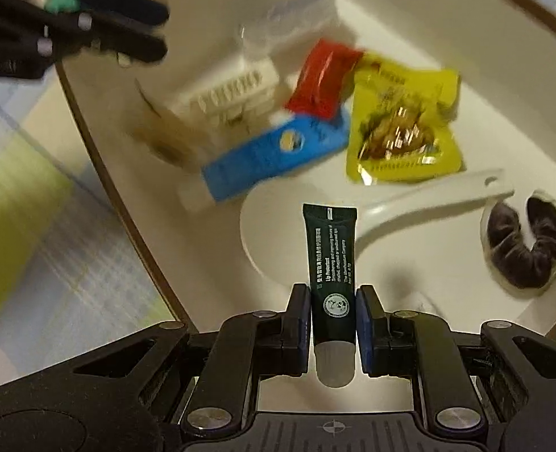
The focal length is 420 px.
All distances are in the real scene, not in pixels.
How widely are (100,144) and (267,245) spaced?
0.391 feet

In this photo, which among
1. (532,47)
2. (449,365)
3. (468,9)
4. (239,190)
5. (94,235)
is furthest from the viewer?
(94,235)

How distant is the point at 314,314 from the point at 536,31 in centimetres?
19.9

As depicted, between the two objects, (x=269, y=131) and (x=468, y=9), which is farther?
(x=269, y=131)

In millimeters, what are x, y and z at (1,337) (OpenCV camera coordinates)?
(-263, 108, 330)

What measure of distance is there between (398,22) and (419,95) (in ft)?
0.258

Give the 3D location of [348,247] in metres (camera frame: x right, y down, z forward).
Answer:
(0.025, 0.008, 0.151)

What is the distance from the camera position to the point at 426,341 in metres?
0.081

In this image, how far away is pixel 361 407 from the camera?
242 mm

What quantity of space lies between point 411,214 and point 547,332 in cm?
14.7

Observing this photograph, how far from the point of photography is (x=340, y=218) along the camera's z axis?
0.159 m

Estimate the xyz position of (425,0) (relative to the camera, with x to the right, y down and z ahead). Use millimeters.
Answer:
(102, -161, 260)

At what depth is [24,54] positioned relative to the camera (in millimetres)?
136

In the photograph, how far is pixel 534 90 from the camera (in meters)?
0.226

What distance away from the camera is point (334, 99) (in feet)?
1.001

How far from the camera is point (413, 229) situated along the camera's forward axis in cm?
27.1

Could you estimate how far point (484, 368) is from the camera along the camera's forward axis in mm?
78

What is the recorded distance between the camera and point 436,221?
0.880 ft

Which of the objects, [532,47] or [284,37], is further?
[284,37]

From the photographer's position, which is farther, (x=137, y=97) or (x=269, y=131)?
(x=137, y=97)

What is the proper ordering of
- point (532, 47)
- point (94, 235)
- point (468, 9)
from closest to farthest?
1. point (532, 47)
2. point (468, 9)
3. point (94, 235)

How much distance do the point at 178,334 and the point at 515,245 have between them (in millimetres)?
202

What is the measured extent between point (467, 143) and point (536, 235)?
9.3 cm
